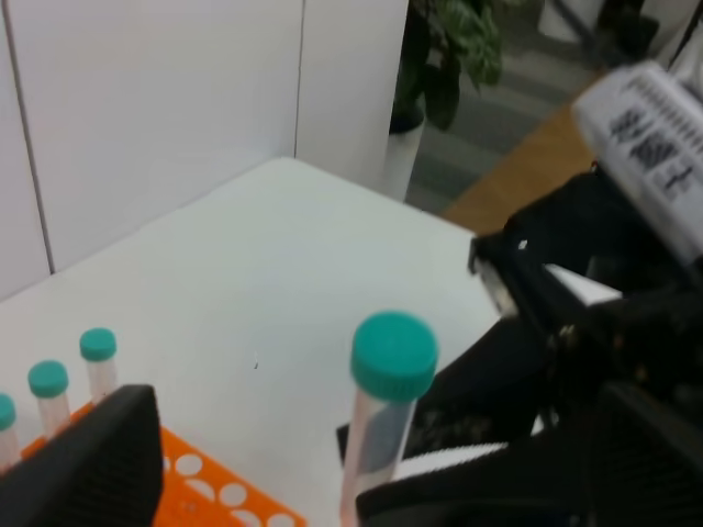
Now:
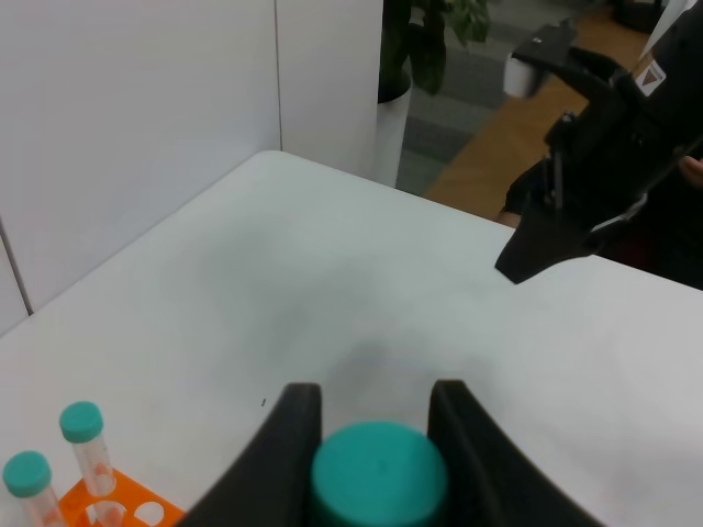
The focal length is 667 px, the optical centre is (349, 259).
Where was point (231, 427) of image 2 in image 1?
[224, 381]
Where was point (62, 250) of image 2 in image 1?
[89, 217]
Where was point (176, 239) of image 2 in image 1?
[190, 222]
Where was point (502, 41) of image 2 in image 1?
[517, 92]
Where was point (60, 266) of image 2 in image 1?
[86, 231]
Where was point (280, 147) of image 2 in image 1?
[294, 155]
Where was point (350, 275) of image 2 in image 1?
[345, 268]
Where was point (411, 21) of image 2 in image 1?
[428, 61]
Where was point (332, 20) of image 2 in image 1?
[352, 46]
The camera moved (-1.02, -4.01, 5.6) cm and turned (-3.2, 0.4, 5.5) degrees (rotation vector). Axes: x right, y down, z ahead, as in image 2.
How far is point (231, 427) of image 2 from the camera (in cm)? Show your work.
Same point in image 1: (224, 381)
Lens distortion: small
With the camera's turn undone = (224, 381) rotated by (3.2, -0.4, -5.5) degrees = (231, 355)
Parallax in y = 355 − 427 = -72 px
Pixels from centre = 355 − 259 = 96 px
Depth = (focal length × move down − pixels from centre × move ahead) / parallax = (667 × (-4.01) − 96 × 5.6) / (-72) = (-2674.67 − 537.6) / (-72) = -3212.27 / (-72) = 44.6 cm
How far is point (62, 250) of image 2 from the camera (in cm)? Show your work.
Same point in image 1: (89, 217)
Lens distortion: small
With the camera's turn undone = (89, 217) rotated by (3.2, -0.4, -5.5) degrees = (78, 205)
Parallax in y = 205 − 250 = -45 px
Pixels from centre = 205 − 259 = -54 px
Depth = (focal length × move down − pixels from centre × move ahead) / parallax = (667 × (-4.01) − (-54) × 5.6) / (-45) = (-2674.67 − (-302.4)) / (-45) = -2372.27 / (-45) = 52.7 cm
